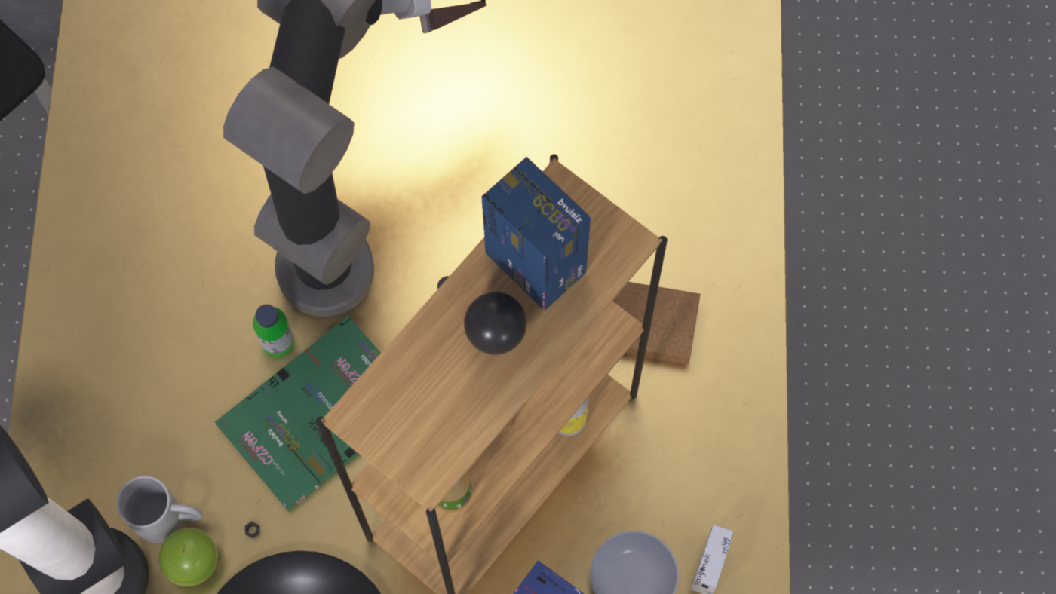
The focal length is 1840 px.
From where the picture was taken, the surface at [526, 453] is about 7.4 feet away.
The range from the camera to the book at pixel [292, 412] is 8.5 feet.
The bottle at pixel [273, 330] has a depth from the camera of 8.3 feet.
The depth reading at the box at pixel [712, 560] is 8.0 feet.
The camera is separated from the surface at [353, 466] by 8.4 feet.
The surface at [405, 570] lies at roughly 8.3 feet from the camera.
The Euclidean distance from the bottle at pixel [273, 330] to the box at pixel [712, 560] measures 2.2 feet.
